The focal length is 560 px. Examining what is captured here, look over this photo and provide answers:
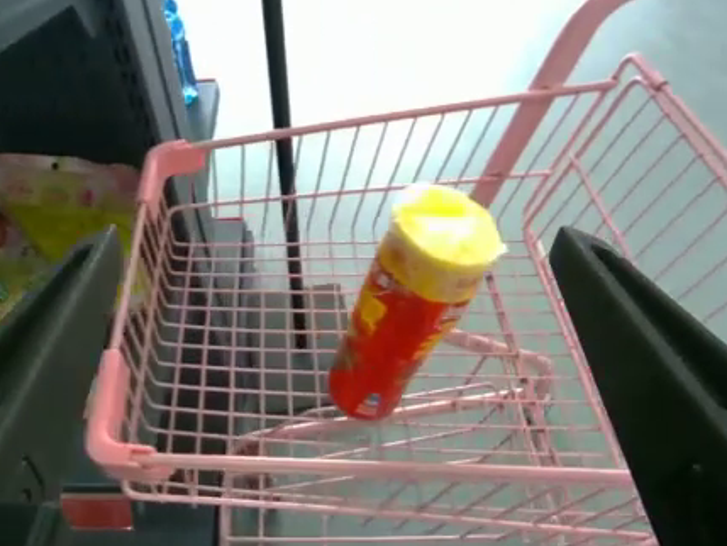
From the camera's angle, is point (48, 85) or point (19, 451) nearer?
point (19, 451)

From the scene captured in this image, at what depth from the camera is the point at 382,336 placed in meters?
0.395

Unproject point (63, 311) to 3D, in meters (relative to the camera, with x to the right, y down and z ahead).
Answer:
(-0.050, 0.006, 0.087)

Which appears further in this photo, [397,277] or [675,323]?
[397,277]

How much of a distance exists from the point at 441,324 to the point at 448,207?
0.255 feet

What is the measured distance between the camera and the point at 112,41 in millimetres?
448

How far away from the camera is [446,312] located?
0.365 meters

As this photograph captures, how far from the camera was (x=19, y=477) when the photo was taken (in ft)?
0.229

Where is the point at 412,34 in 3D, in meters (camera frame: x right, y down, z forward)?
(0.174, -0.879, 2.056)

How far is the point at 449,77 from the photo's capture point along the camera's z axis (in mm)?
1892

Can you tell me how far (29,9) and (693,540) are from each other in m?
0.387

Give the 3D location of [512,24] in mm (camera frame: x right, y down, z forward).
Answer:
(554, -941, 2155)

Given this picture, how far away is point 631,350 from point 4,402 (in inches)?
3.78

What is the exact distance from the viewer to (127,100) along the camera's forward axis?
0.491 meters

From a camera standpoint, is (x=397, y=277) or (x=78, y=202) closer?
(x=397, y=277)

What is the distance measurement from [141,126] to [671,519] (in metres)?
0.533

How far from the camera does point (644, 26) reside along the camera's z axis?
2.232m

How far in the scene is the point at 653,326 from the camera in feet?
0.317

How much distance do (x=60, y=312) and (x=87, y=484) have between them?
0.479 metres

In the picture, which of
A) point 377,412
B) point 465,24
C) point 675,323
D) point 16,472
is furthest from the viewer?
point 465,24

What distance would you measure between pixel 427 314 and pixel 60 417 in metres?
0.295

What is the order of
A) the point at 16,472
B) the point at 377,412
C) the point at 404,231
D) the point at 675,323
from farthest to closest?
the point at 377,412 → the point at 404,231 → the point at 675,323 → the point at 16,472

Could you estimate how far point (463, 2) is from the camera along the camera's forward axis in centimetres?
224.6
